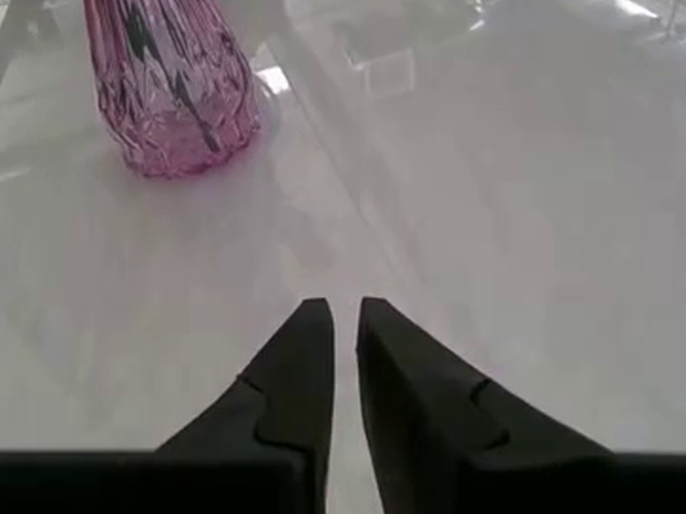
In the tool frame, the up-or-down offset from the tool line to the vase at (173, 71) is 1.1 in up.
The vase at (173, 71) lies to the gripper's left.
